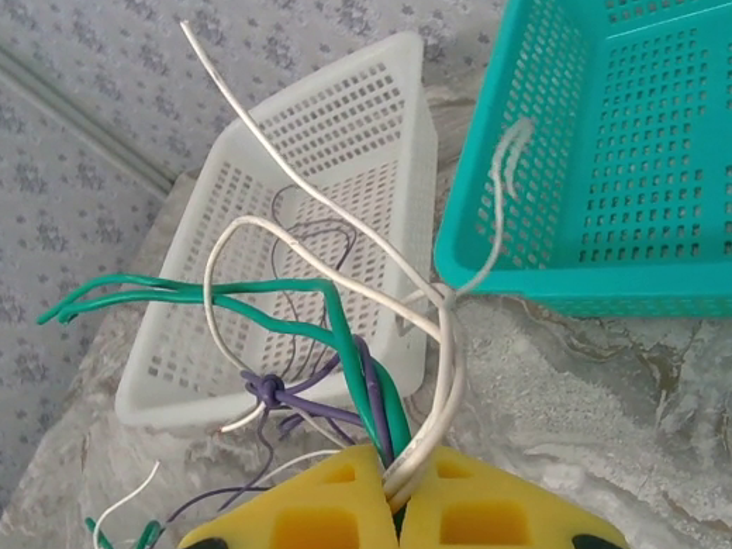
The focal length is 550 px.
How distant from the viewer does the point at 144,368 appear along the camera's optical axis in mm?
459

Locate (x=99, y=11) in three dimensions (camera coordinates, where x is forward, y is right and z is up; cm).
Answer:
(67.8, -32.6, 32.2)

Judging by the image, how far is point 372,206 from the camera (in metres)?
0.55

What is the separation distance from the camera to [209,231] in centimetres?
55.1

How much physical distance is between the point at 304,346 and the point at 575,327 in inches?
9.42

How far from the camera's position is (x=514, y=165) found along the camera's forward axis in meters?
0.37

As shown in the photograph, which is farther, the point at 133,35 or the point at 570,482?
the point at 133,35

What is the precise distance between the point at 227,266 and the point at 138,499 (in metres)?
0.24

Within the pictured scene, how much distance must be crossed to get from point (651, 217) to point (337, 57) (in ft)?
1.39

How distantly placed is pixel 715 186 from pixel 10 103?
868 mm

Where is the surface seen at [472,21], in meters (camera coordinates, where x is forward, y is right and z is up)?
(0.564, 0.111, 0.264)

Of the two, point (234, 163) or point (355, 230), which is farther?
point (234, 163)

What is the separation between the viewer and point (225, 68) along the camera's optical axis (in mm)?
705

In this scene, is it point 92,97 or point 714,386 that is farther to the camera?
point 92,97

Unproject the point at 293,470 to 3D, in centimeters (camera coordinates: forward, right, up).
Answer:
(44.1, -5.7, -15.6)

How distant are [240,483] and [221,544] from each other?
438 mm

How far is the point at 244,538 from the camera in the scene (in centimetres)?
6.5

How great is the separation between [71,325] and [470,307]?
646 mm

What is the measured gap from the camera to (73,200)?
839 mm

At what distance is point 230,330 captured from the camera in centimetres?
52.7

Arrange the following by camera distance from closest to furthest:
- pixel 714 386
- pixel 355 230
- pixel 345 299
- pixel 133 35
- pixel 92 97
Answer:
pixel 714 386, pixel 345 299, pixel 355 230, pixel 133 35, pixel 92 97

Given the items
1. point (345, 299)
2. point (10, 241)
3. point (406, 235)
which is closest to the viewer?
point (406, 235)

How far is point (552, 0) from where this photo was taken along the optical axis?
443 mm
